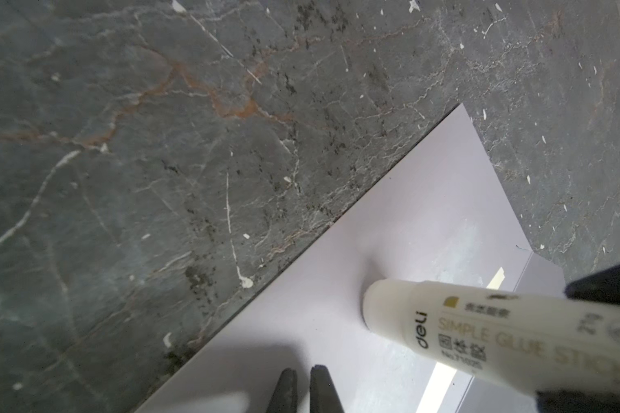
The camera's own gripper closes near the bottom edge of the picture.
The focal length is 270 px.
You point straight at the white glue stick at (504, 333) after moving 53 millimetres to the right and 34 millimetres up.
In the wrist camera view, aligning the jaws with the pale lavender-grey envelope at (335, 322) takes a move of 14 millimetres to the right and 8 millimetres up.
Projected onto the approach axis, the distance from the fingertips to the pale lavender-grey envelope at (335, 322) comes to 21 millimetres.
